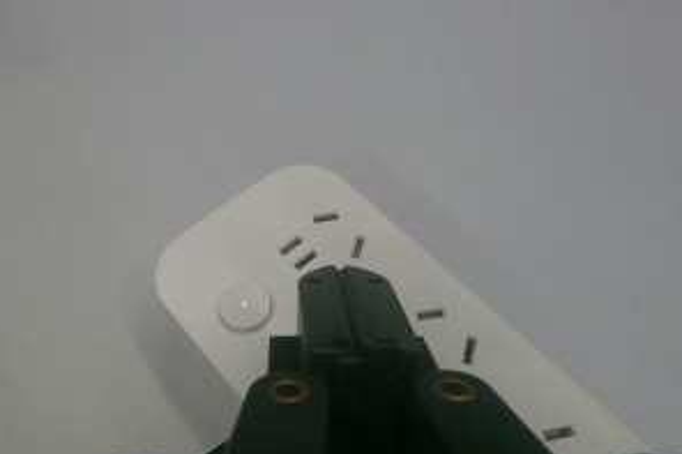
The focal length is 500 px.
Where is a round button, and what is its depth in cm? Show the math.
Pixel: (247, 300)
Opposite edges: (217, 306), (270, 306)
Apparent span = 270 - 217 = 53 px
Physical span ≈ 1.4 cm
Depth = focal length · physical span / apparent span = 500 · 1.4 / 53 = 13.2 cm
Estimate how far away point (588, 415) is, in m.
0.124
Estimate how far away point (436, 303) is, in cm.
13.8
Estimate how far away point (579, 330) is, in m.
0.169
